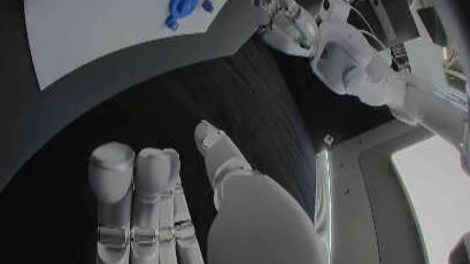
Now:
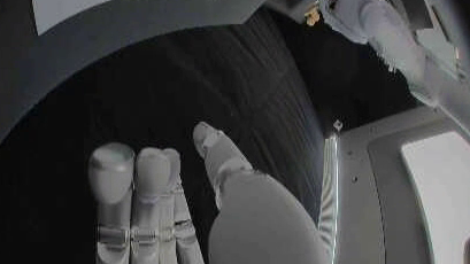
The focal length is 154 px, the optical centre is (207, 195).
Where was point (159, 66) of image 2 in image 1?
[155, 96]
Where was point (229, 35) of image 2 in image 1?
[222, 64]
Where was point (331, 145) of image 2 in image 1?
[322, 159]
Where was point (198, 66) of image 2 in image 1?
[192, 94]
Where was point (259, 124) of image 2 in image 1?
[251, 147]
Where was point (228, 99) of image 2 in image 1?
[221, 125]
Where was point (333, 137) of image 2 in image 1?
[324, 151]
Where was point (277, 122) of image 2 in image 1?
[269, 143]
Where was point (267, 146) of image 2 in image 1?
[259, 168]
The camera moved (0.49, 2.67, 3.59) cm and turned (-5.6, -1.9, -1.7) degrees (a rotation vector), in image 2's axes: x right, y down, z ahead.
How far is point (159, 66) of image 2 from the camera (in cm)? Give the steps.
Match in image 1: (155, 96)
Lens distortion: too large to triangulate
Depth by eye ≈ 60.3 cm
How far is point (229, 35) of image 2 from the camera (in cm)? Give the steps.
Match in image 1: (222, 64)
Lens distortion: too large to triangulate
Depth by eye ≈ 96.9 cm
